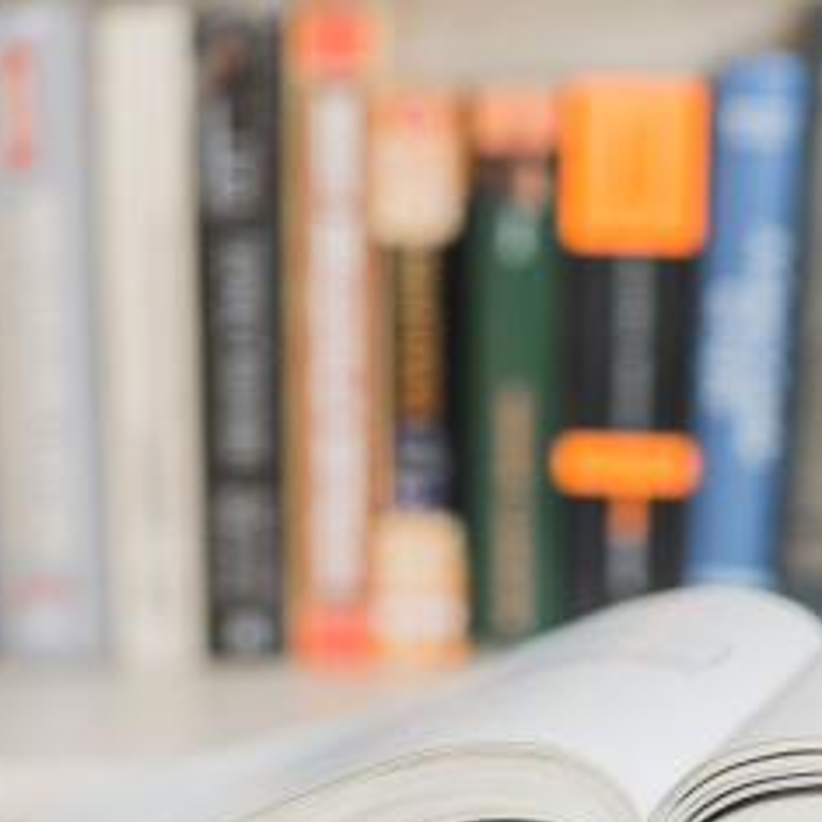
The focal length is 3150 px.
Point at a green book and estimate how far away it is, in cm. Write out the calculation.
Pixel: (512, 386)
Endpoints: (512, 92), (512, 638)
Size in the image = 638 − 92 = 546 px
Physical size ≈ 20.1 cm
Distance = focal length × physical size / size in the image = 3150 × 20.1 / 546 = 116.0 cm
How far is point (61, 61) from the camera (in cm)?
114.6
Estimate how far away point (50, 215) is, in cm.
115.1
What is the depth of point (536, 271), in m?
1.15
